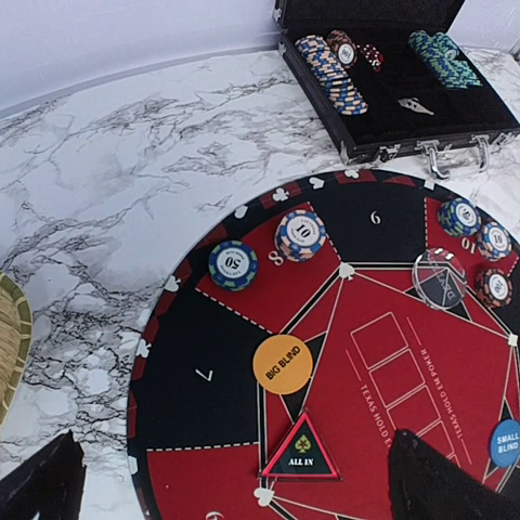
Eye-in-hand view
Operator: Poking the blue disc near x=507, y=444 so it drifts toward the orange disc near x=283, y=362: right or left side, as the camera sees it?
Robot: right
Operator: Would it be wrong to say the gripper is to the right of the blue disc near x=507, y=444 in the wrist camera image?
Robot: yes
